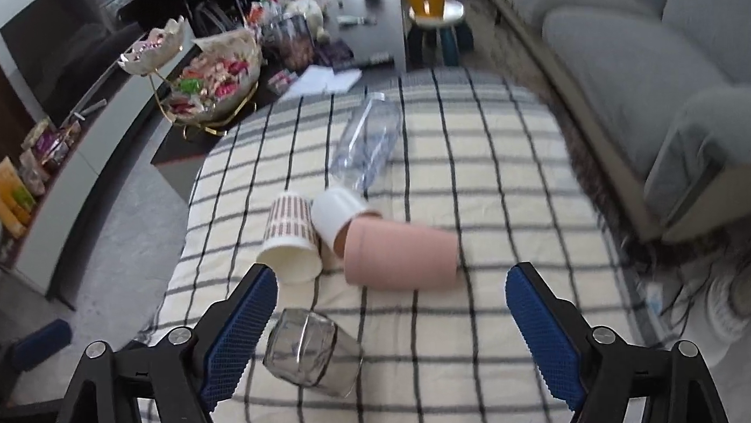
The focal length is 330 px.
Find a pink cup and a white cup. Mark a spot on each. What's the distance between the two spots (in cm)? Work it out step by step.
Pink cup: at (403, 256), depth ≈ 29.8 cm
White cup: at (337, 215), depth ≈ 33.5 cm
Offset across the image ≈ 7.4 cm
Depth offset = 33.5 - 29.8 = 3.7 cm
Total distance = √(offset across the image² + depth offset²) = √(7.4² + 3.7²) = 8.3 cm
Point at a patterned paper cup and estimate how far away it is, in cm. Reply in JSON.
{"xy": [291, 237], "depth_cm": 32.4}
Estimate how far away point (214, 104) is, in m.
0.64
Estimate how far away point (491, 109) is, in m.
0.49
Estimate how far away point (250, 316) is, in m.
0.09
